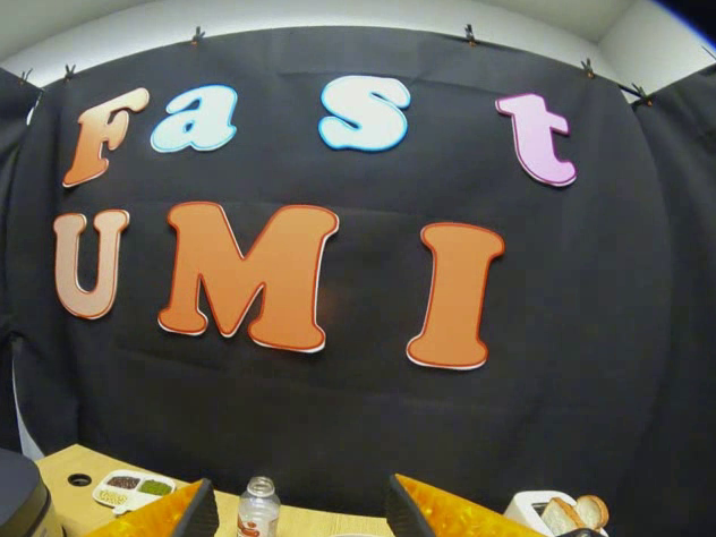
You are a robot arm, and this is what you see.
pixel column 90, row 461 distance from viewpoint: 57 centimeters.
depth reading for pixel column 326, row 329: 70 centimeters.
pixel column 493, row 366 z distance from camera: 68 centimeters.
pixel column 266, row 51 camera range: 80 centimeters.
range to pixel column 147, row 207: 75 centimeters.
measured depth of pixel column 99, row 222: 75 centimeters.
